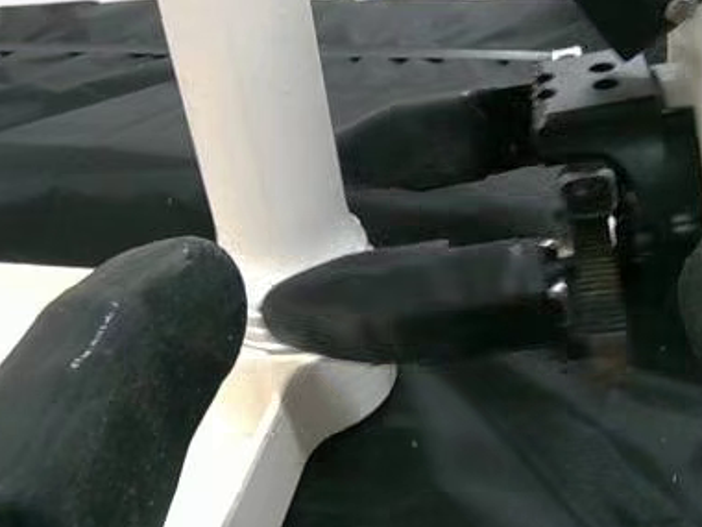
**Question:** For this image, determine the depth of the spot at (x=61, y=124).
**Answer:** Depth: 334mm.

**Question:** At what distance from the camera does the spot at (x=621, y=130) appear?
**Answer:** The depth is 146mm.

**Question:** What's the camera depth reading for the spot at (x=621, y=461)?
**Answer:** About 205mm.

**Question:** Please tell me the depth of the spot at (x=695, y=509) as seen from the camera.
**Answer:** Depth: 189mm.

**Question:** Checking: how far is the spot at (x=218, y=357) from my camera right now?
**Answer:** The camera is 92mm from the spot at (x=218, y=357).

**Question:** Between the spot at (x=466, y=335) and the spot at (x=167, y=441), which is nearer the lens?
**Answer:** The spot at (x=167, y=441) is in front.

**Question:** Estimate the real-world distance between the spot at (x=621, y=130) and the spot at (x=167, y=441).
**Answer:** Looks like 111mm.

